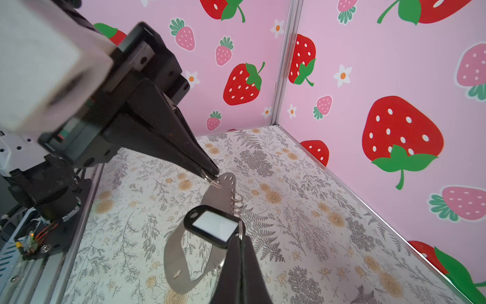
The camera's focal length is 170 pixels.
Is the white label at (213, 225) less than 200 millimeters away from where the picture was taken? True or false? True
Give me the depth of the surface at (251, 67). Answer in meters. 0.731 meters
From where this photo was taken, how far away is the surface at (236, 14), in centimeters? 60.6 centimeters
